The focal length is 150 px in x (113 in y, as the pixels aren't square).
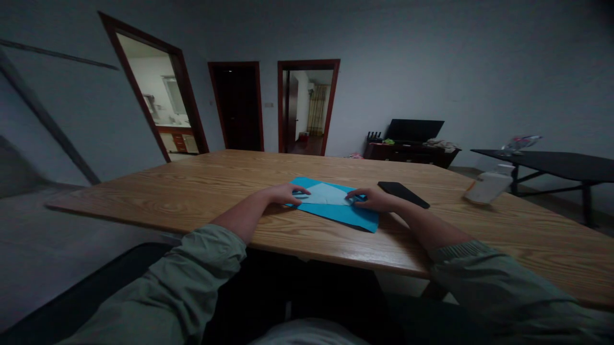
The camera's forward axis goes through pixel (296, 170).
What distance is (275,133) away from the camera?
2602 mm

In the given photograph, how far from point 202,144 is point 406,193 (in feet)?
9.179

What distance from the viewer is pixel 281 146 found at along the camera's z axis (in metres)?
2.811

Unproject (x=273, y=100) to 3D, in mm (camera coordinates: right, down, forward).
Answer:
(-353, -1414, 2286)

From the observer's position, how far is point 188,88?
1976 millimetres

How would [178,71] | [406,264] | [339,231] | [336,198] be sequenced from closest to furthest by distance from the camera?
[406,264] < [339,231] < [336,198] < [178,71]

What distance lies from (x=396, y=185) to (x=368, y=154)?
2004 millimetres

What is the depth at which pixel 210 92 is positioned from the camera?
2325mm

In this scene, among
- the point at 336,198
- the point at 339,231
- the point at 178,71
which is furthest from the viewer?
the point at 178,71

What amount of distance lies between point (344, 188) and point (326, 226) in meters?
0.213

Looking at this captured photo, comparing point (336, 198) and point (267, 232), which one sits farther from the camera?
point (336, 198)

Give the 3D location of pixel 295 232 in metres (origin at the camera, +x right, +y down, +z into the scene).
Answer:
(-0.004, 0.174, 0.319)

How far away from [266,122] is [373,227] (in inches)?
100.92

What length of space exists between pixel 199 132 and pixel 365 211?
8.928ft

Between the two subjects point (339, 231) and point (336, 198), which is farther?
point (336, 198)

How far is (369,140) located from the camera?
2.335 m

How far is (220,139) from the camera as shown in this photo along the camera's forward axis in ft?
9.334

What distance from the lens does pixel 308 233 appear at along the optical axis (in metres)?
0.316

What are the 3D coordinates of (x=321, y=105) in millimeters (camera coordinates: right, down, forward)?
(883, -3194, 5515)

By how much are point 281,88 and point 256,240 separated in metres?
2.595

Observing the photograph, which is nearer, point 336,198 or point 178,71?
point 336,198

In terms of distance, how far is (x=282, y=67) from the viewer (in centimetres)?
209.0

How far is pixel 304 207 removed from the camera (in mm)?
402
